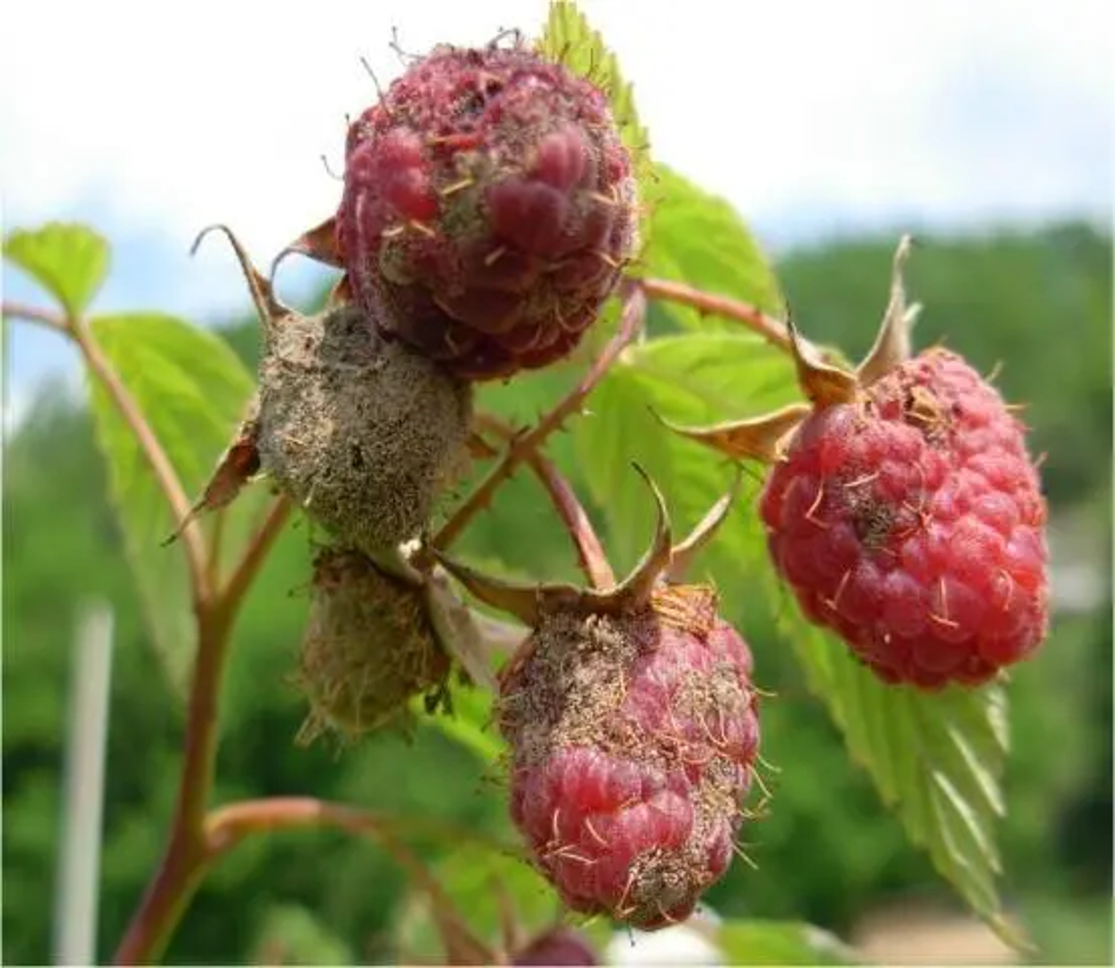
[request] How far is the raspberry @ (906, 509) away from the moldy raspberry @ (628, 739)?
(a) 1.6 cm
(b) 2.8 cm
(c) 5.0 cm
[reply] (b) 2.8 cm
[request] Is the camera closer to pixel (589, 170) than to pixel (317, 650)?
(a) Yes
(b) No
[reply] (a) Yes
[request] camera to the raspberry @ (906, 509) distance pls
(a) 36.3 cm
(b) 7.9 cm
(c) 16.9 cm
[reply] (c) 16.9 cm
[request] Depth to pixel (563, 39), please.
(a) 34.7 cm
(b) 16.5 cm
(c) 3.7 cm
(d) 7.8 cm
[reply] (b) 16.5 cm
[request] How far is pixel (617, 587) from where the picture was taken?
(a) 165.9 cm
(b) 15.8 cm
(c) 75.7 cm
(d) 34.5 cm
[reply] (b) 15.8 cm
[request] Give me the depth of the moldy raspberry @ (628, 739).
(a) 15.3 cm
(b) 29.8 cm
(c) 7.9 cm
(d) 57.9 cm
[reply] (a) 15.3 cm
